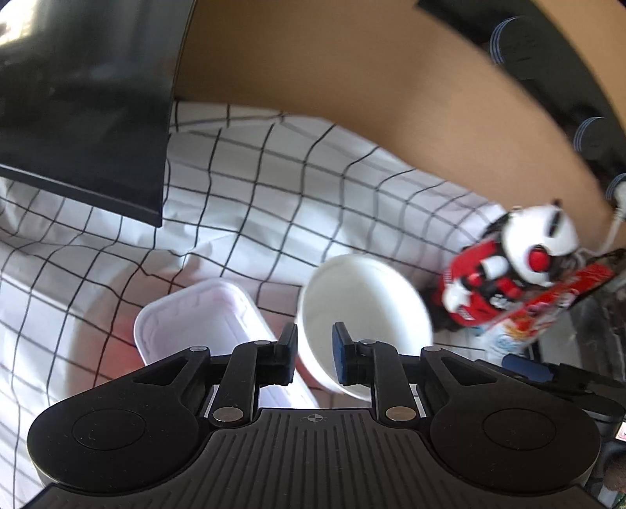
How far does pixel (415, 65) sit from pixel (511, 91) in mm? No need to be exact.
109
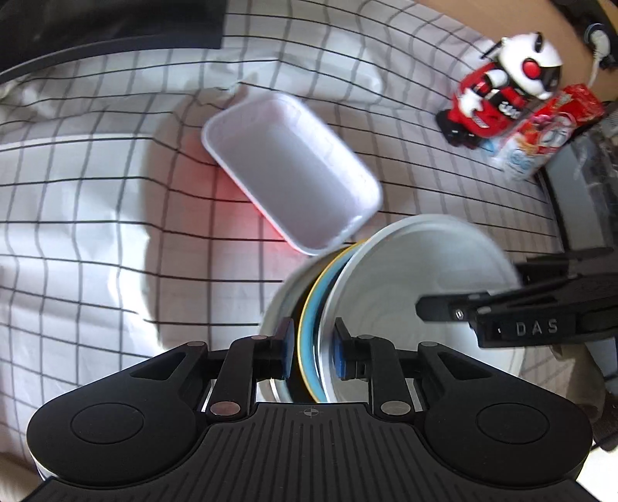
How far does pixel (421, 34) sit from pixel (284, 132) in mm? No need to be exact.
268
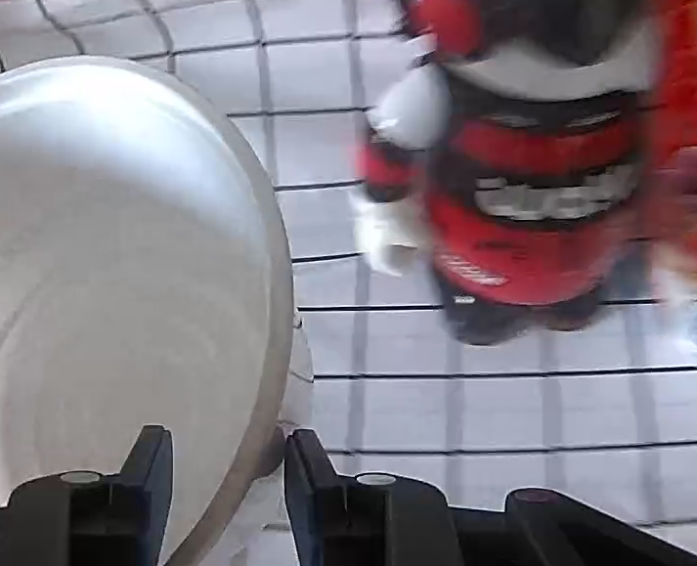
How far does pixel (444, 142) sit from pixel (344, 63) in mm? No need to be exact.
131
